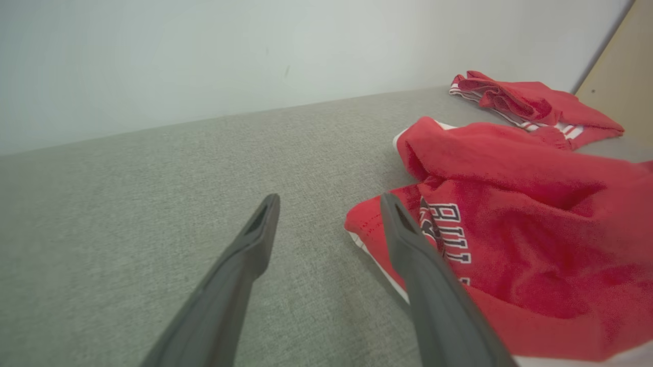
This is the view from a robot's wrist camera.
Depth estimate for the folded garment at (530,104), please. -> 305 mm.
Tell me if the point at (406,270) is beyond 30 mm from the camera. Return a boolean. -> True
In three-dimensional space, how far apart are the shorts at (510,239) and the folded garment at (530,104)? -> 280 mm.
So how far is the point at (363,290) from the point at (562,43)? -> 1089 mm.
